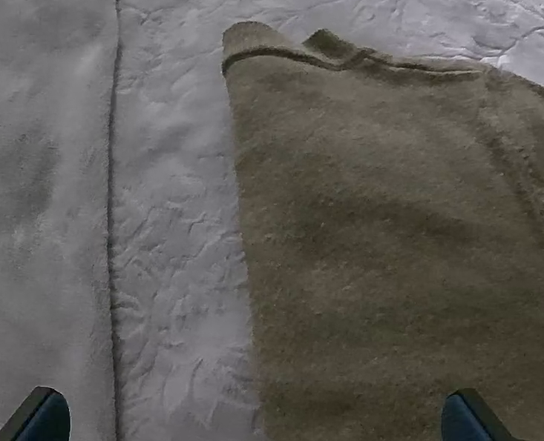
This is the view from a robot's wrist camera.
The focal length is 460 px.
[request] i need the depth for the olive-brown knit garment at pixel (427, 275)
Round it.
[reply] Roughly 18 cm from the viewpoint.
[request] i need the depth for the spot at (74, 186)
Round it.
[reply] Roughly 22 cm from the viewpoint.
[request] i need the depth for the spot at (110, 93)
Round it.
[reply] Roughly 24 cm from the viewpoint.
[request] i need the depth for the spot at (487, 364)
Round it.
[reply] Roughly 17 cm from the viewpoint.
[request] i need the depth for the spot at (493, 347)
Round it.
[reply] Roughly 17 cm from the viewpoint.
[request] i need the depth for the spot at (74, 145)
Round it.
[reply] Roughly 23 cm from the viewpoint.
